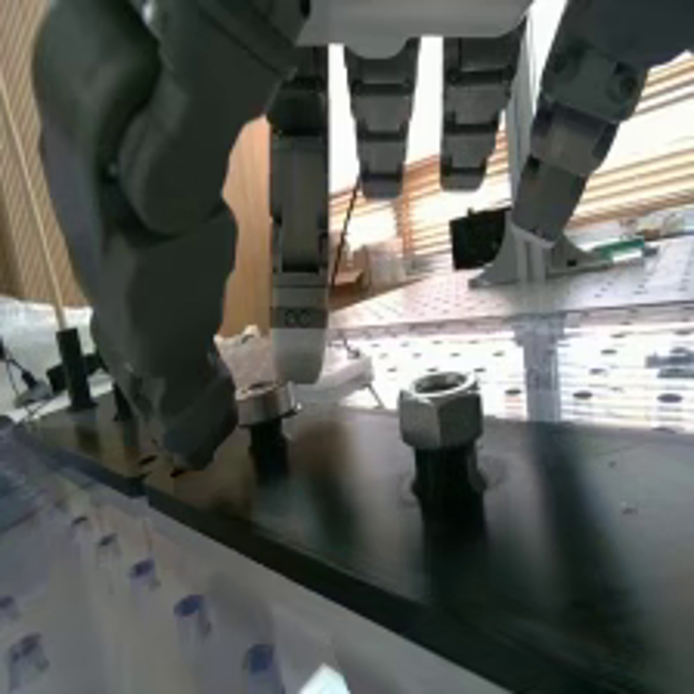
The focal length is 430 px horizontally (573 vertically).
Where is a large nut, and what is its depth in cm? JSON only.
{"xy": [438, 410], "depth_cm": 9.0}
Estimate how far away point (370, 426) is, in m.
0.14
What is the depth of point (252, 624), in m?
0.09
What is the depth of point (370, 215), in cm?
325.3
